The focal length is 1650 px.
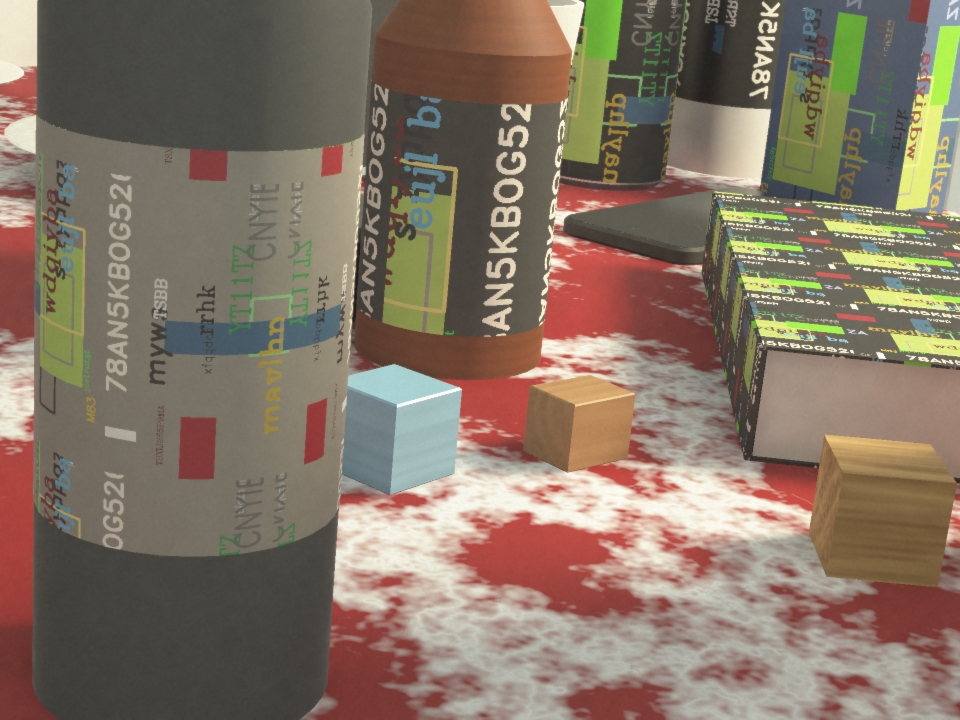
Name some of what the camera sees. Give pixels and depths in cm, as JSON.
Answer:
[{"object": "block", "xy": [578, 423], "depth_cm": 46.6}]

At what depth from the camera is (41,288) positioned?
30.0 cm

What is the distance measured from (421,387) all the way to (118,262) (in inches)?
6.81

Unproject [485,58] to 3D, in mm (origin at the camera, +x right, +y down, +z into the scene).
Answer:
(2, -94, 511)

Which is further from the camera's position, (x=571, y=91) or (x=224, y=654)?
(x=571, y=91)

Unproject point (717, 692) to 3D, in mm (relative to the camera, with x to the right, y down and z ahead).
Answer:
(51, 71, 352)

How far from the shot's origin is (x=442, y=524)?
426 millimetres

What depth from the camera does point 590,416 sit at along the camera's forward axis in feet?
1.537

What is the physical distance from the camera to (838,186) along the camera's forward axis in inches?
33.37

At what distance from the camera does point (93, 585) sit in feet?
1.000

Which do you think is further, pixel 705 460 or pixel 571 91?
pixel 571 91

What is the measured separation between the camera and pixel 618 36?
846 mm

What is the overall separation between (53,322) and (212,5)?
0.066 metres

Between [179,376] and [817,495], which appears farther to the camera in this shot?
[817,495]

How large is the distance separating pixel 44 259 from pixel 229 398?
0.042 metres

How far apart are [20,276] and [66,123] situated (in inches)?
13.62

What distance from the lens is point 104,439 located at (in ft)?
0.969

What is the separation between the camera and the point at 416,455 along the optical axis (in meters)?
0.445
